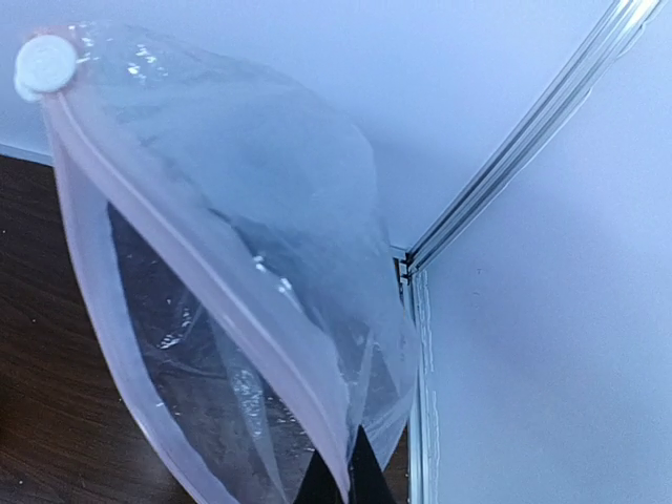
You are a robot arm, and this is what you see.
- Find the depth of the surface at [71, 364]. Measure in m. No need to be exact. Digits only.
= 0.31
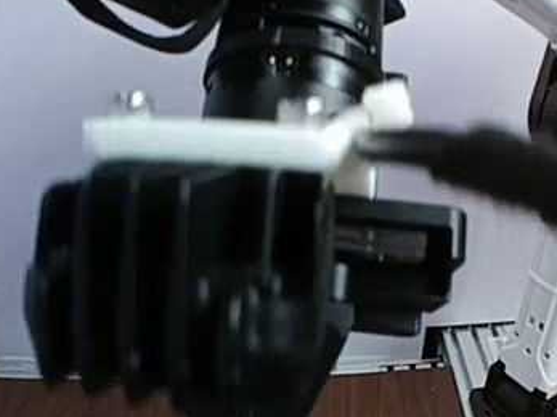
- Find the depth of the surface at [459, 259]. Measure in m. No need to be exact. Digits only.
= 0.13
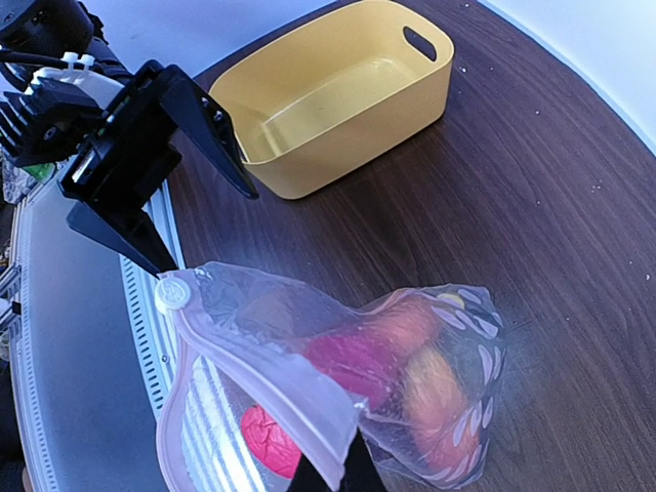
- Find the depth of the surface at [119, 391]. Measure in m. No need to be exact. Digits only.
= 0.43
